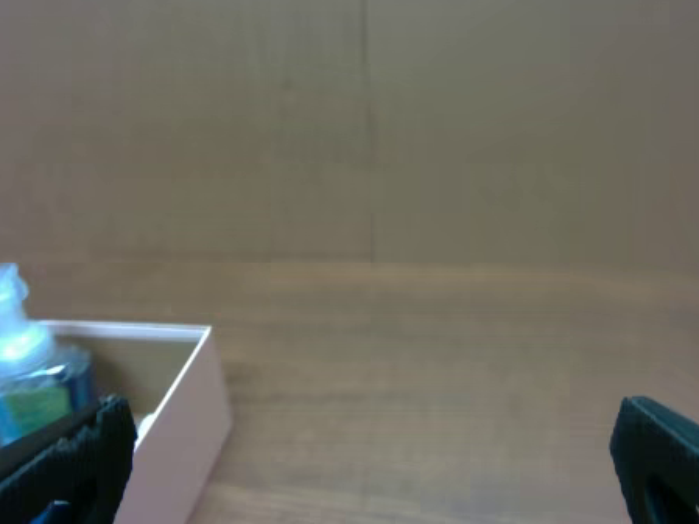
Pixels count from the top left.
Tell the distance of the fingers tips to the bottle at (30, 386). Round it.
36 cm
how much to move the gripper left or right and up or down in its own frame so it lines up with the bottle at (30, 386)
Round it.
24 cm to the left; 17 cm down
